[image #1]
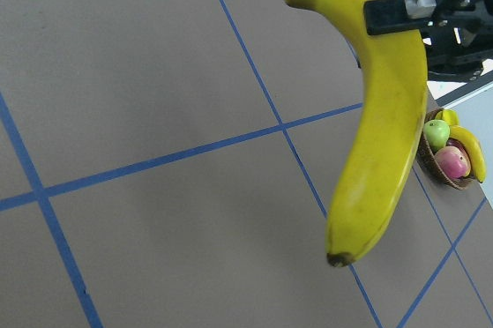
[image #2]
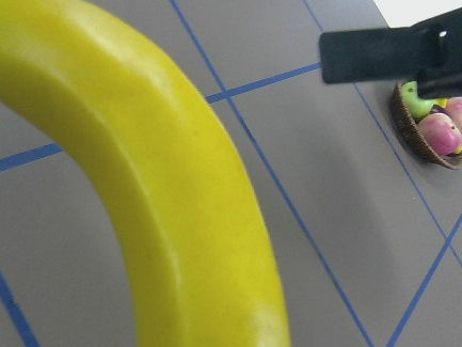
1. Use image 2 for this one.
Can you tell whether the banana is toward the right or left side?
Left
